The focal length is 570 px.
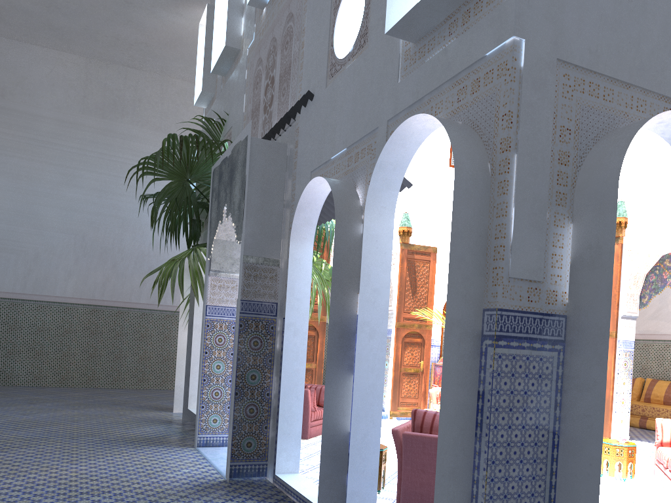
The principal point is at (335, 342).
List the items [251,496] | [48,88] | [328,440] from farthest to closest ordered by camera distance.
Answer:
1. [48,88]
2. [251,496]
3. [328,440]

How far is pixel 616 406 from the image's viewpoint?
6843mm

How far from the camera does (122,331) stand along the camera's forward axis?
9.32 meters

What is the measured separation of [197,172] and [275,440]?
3.10m

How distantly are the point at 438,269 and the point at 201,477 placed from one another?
5586 millimetres

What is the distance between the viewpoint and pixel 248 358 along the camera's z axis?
12.7 feet

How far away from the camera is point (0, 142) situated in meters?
8.55

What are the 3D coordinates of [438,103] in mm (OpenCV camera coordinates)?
(406, -939, 2259)

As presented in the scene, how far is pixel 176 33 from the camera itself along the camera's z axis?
8.12m

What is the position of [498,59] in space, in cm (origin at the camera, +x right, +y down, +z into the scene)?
(55, -96, 194)

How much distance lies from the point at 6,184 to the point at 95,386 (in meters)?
3.32

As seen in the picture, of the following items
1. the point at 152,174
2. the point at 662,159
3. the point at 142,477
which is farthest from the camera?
the point at 662,159

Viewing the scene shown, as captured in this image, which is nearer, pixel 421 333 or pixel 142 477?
pixel 142 477

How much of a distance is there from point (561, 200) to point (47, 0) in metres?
8.18

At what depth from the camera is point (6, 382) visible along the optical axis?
28.4 feet

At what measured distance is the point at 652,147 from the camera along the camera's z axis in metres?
6.57

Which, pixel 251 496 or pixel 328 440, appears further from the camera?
pixel 251 496

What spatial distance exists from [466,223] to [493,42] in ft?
2.11

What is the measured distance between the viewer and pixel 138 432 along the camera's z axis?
541cm

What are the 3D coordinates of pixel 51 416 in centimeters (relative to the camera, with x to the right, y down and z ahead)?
(-300, 78, 605)

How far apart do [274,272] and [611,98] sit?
2.39 meters

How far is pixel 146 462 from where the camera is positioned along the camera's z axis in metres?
4.21

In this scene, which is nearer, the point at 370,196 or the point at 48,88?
the point at 370,196
